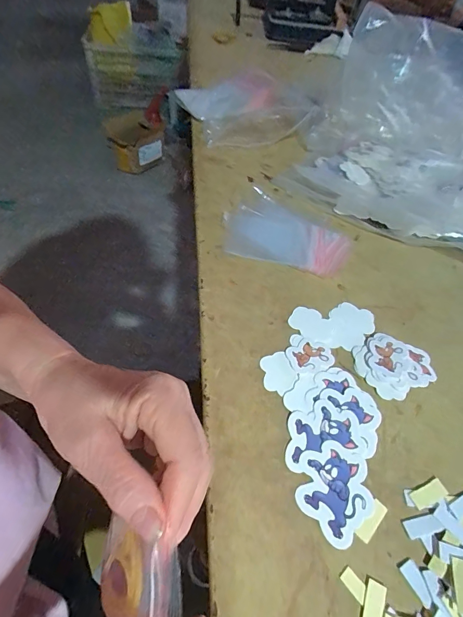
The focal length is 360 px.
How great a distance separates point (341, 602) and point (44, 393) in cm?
21.5

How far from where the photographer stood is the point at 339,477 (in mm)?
255

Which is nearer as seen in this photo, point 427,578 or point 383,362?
point 427,578

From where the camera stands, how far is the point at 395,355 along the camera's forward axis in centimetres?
31.6

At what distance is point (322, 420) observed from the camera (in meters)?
0.279

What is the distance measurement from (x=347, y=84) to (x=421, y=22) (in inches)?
4.42

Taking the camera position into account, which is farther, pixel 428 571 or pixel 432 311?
pixel 432 311

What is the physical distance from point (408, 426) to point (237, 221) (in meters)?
0.274

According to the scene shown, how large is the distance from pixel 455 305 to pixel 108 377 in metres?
0.359

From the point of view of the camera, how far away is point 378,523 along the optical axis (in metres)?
0.240

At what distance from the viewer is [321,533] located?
23.5 cm

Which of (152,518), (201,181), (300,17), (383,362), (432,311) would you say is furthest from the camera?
(300,17)

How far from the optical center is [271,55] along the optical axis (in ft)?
2.758

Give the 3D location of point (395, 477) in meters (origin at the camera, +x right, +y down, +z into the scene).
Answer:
(0.120, 0.123, 0.261)

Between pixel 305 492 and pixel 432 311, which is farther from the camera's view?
pixel 432 311

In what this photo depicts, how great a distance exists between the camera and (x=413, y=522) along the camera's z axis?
24.1 centimetres

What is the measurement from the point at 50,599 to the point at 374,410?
0.304 m

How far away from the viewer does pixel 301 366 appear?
309 millimetres

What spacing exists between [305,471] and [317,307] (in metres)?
0.156

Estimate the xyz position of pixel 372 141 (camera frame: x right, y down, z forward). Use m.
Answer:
(0.218, -0.258, 0.551)

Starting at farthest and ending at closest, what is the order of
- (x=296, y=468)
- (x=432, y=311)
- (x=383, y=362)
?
(x=432, y=311) > (x=383, y=362) > (x=296, y=468)

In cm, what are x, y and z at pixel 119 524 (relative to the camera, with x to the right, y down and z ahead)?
(-6.5, 12.5, 20.7)

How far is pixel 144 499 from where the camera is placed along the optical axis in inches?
6.73
